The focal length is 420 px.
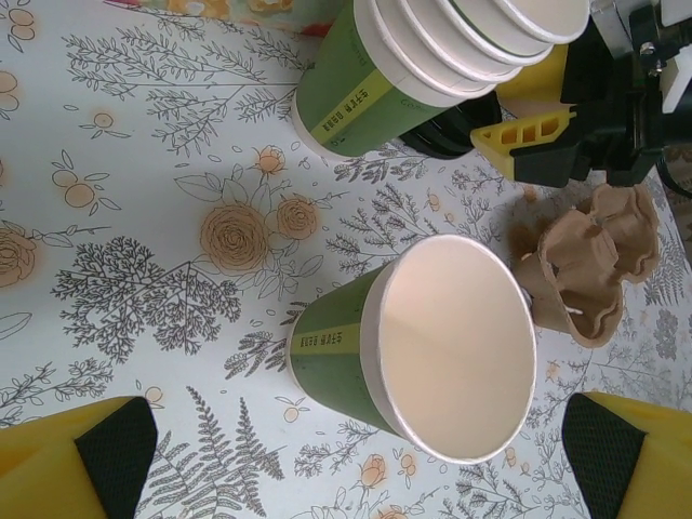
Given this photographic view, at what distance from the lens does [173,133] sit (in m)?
0.23

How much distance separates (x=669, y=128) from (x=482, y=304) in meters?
0.15

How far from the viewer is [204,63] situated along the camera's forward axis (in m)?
0.25

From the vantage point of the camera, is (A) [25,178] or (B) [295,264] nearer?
(A) [25,178]

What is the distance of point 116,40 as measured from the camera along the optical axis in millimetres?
226

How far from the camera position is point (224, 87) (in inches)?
10.02

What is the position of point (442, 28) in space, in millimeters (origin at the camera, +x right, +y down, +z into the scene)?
(36, -88, 160)

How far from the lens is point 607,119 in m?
0.22

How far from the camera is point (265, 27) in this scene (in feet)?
0.91

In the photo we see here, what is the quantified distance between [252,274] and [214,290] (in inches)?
0.92

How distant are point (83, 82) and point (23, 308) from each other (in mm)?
116

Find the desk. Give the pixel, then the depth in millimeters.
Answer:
(131,216), 212 millimeters

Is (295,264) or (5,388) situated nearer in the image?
(5,388)

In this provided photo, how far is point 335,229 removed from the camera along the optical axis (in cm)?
27.6

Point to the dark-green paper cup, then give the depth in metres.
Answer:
(449, 362), 0.220 metres

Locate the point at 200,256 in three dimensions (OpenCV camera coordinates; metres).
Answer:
(-0.080, -0.002, 0.227)

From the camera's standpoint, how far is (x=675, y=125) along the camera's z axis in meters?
0.23

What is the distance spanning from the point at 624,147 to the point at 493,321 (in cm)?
13.0
